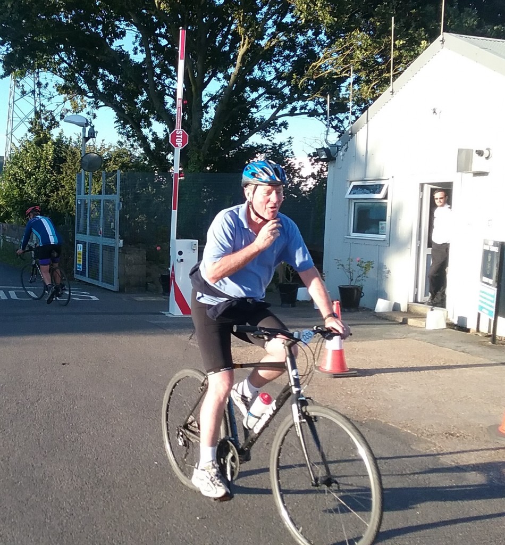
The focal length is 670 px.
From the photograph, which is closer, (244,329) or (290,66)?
(244,329)

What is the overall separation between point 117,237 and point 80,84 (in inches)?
388

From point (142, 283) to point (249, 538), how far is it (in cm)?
1277

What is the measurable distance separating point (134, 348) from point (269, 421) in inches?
199

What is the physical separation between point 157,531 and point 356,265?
32.6ft

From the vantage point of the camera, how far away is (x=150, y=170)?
77.3 ft

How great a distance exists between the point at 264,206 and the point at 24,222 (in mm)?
21572

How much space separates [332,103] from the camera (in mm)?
20781

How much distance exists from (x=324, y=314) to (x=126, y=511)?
1.60 m

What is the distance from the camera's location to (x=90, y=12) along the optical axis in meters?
20.1

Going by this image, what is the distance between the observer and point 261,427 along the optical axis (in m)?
3.69

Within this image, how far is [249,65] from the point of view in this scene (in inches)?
804

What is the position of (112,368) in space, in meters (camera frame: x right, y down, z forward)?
(-1.53, 1.05, 7.36)

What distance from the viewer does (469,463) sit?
15.7 feet

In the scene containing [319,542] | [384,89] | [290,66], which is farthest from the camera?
[290,66]

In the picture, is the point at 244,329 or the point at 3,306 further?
the point at 3,306

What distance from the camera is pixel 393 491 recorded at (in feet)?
13.8

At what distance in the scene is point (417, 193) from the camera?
1150cm

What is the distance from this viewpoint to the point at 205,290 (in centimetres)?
377

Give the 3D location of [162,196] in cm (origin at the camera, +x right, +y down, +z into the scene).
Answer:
(-226, -190, 1681)

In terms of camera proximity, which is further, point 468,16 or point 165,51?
point 165,51

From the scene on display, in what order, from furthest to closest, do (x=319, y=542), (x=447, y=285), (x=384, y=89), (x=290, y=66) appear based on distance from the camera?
(x=290, y=66) > (x=384, y=89) > (x=447, y=285) > (x=319, y=542)

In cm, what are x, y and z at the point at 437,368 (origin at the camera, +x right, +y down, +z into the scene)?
(212, 110, 766)
